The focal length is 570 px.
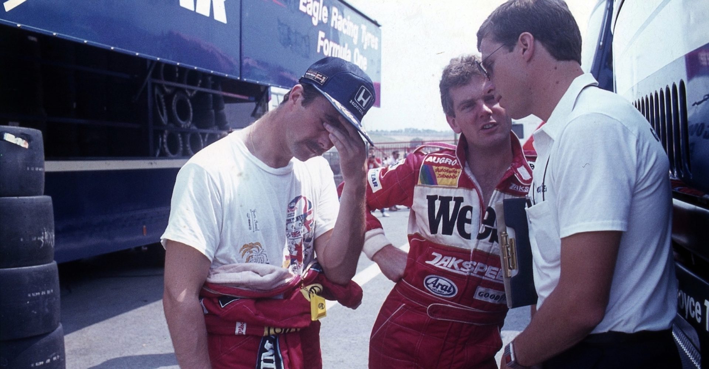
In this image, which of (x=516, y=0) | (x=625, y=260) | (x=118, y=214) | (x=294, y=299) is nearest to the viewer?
(x=625, y=260)

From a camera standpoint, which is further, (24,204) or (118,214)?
(118,214)

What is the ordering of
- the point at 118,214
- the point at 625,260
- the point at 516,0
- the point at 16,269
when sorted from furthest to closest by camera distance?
1. the point at 118,214
2. the point at 16,269
3. the point at 516,0
4. the point at 625,260

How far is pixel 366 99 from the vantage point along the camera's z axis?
7.07 ft

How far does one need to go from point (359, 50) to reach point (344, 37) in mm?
464

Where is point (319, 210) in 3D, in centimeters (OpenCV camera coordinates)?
(-14, 11, 235)

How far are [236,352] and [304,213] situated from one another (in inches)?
22.6

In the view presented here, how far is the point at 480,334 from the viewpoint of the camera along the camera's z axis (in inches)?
87.5

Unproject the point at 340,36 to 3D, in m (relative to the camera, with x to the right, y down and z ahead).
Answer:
(-0.21, -2.18, 8.38)

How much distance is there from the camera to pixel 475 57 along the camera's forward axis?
7.70ft

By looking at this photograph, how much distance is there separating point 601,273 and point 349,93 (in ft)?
3.66

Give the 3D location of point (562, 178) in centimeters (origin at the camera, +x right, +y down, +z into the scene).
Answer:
(51, -1, 139)

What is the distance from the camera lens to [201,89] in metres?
7.27

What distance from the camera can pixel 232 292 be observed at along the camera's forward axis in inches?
75.7

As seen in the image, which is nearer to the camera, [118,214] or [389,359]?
[389,359]

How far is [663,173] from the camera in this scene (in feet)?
4.63

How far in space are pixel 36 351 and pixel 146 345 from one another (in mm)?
1984

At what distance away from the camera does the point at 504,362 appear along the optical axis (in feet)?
5.40

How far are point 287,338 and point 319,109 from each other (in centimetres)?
83

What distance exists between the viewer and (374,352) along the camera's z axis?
238 centimetres

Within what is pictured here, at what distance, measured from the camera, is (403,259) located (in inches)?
94.3

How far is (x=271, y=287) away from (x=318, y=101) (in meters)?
0.69

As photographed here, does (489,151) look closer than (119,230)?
Yes
